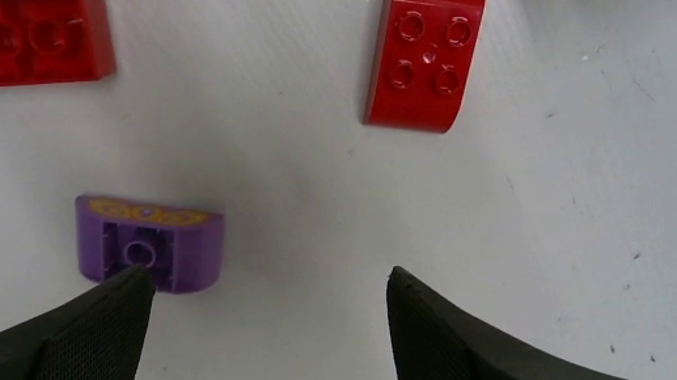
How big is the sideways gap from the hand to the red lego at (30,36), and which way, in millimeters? Roughly 83 mm left for the red lego at (30,36).
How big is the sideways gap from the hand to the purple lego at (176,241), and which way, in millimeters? Roughly 39 mm left for the purple lego at (176,241).
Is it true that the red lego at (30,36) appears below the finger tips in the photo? No.
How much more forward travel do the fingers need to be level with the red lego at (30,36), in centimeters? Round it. Roughly 8 cm ahead of the tips.
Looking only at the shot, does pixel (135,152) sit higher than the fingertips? Yes.
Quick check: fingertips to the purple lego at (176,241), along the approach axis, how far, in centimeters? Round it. I'd say 4 cm.
